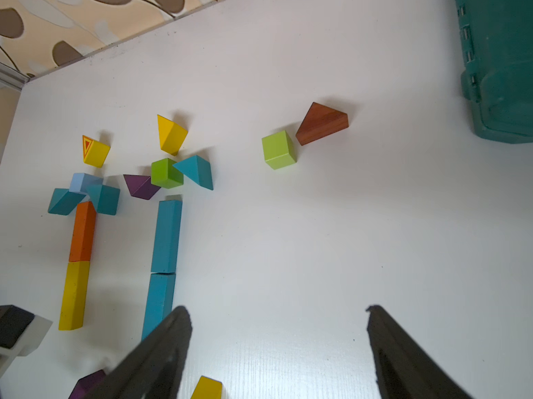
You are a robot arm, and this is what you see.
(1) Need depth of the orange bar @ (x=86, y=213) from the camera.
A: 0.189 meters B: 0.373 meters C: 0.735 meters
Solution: B: 0.373 meters
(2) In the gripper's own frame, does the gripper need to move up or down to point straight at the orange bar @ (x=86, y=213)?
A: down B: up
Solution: A: down
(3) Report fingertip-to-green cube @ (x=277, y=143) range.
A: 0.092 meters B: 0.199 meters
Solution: B: 0.199 meters
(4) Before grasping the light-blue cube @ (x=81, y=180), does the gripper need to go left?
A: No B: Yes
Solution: B: Yes
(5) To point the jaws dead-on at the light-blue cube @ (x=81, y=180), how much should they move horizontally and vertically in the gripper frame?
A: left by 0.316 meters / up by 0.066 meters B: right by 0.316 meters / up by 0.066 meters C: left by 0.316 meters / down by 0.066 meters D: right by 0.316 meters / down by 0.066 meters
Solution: C: left by 0.316 meters / down by 0.066 meters
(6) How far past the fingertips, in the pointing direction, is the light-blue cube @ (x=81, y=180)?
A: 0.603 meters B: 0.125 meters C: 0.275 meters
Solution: C: 0.275 meters
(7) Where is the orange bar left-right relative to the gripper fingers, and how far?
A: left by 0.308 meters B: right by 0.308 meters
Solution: A: left by 0.308 meters
